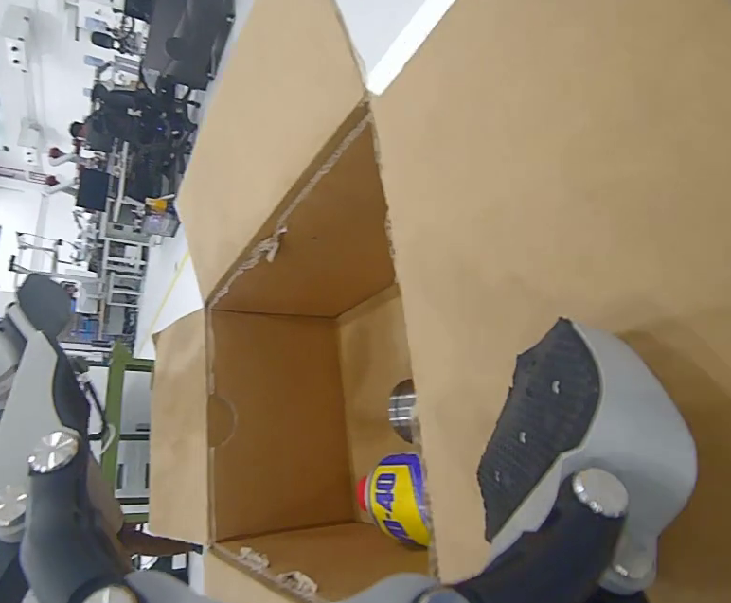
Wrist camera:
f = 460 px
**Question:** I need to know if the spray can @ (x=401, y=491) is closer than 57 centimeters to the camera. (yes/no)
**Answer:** Yes.

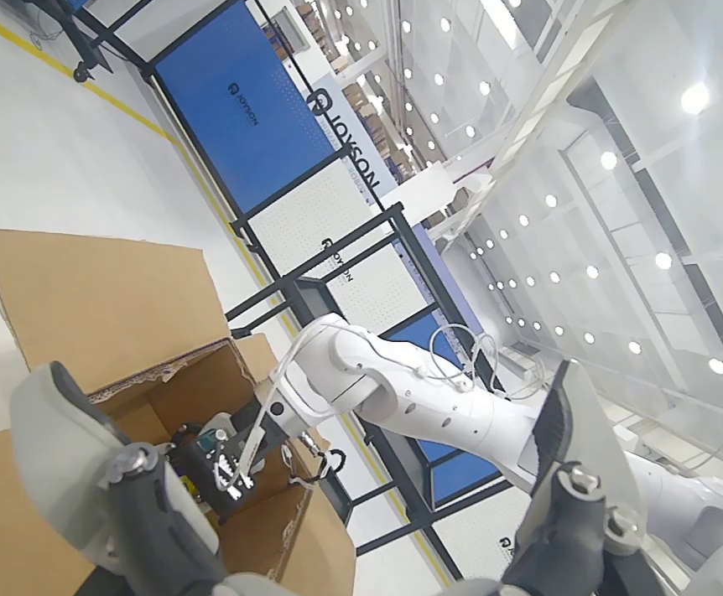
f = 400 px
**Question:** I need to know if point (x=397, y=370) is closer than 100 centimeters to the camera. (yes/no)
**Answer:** Yes.

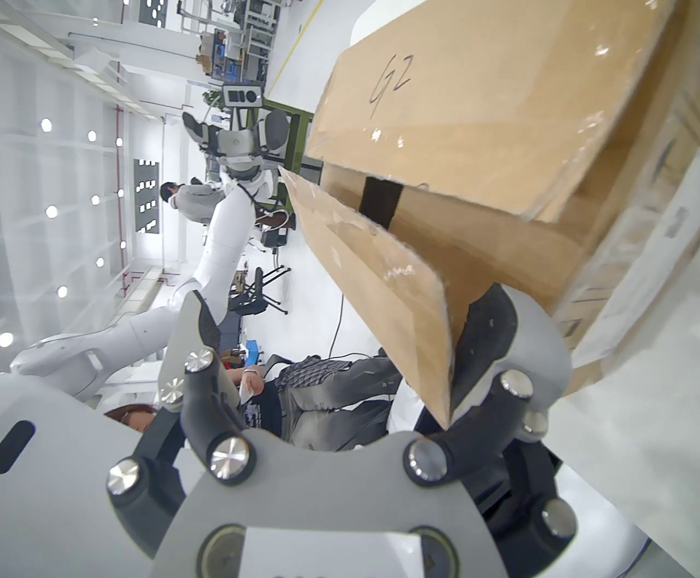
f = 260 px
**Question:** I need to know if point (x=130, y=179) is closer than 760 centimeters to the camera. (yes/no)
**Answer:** Yes.

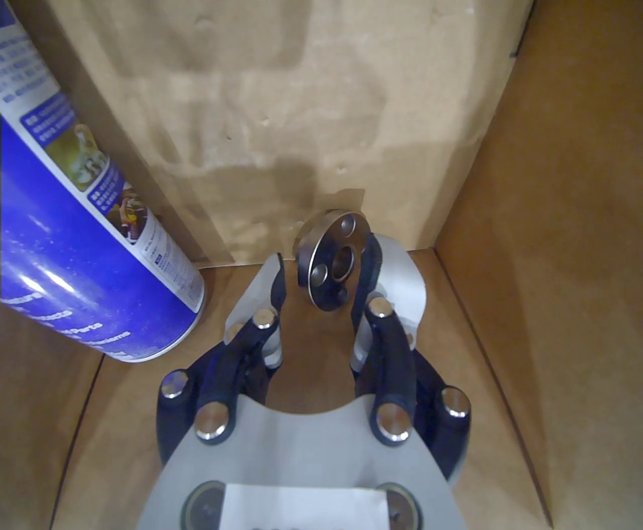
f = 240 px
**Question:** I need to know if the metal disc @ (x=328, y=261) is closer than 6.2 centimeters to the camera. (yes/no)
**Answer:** No.

